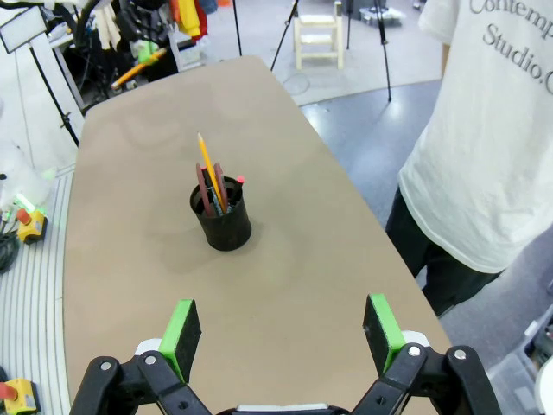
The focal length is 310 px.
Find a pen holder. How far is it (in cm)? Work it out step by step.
Pixel: (227, 233)
Opposite edges: (200, 223), (245, 208)
Apparent span = √((245 - 200)² + (223 - 208)²) = 47 px
Real span ≈ 7.3 cm
Distance = focal length × real span / apparent span = 310 × 7.3 / 47 = 48.1 cm
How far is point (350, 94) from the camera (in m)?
2.395
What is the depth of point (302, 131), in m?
0.696
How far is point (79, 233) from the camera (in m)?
0.575
